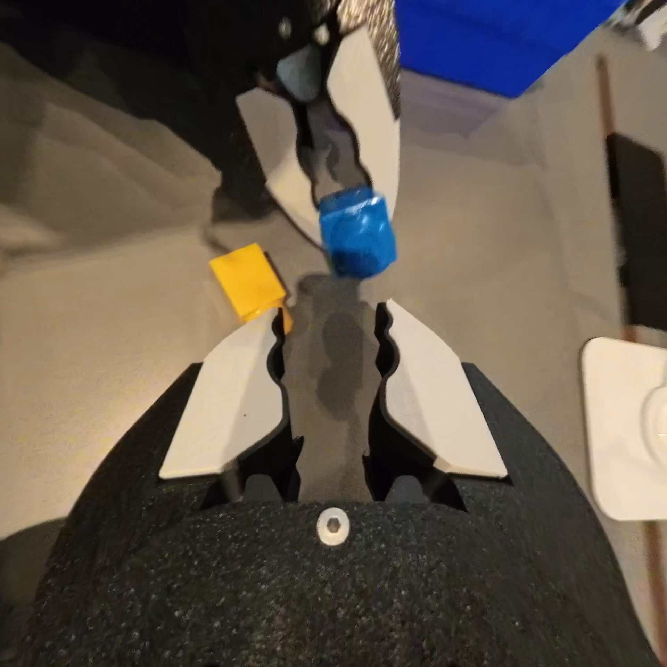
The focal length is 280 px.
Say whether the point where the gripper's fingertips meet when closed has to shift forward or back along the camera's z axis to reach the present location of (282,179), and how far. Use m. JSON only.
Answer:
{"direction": "forward", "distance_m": 0.020}

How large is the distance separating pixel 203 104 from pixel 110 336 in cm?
18.6

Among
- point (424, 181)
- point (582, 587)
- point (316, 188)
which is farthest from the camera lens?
point (424, 181)

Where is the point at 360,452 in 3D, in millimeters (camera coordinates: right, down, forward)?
(19, 87, 205)

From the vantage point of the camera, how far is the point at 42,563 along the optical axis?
0.490ft

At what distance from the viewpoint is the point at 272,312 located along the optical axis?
0.380ft

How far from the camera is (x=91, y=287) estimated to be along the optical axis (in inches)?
6.91

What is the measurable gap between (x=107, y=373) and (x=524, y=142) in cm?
44.2

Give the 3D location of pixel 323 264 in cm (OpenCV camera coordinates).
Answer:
(-0.8, -5.4, 22.1)

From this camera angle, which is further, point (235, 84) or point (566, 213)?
point (566, 213)

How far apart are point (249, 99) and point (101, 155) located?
0.401 feet

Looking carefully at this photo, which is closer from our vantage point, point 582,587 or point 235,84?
point 582,587

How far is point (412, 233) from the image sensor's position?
9.78 inches

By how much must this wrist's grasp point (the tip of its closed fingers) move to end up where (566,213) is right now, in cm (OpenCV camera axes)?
(25.6, -12.0, 16.6)

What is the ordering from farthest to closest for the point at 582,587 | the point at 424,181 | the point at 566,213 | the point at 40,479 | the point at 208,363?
the point at 566,213 → the point at 424,181 → the point at 40,479 → the point at 208,363 → the point at 582,587

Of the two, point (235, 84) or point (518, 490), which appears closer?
point (518, 490)

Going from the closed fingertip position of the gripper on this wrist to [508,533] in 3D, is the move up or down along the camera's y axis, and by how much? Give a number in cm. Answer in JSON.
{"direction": "down", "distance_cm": 4.7}

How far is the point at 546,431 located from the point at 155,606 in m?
0.307

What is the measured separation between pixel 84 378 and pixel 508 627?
216mm

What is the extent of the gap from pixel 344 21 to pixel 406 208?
0.140 meters

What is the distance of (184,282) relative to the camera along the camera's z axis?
0.191 m

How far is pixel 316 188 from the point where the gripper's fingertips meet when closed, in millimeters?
140

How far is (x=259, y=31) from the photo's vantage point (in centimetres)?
12.9

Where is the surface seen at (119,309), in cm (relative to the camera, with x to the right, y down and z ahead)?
(-13.6, -1.6, 17.8)

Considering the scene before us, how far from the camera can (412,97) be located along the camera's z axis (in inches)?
10.79

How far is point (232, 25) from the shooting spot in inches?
5.06

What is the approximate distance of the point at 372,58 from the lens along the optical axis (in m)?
0.135
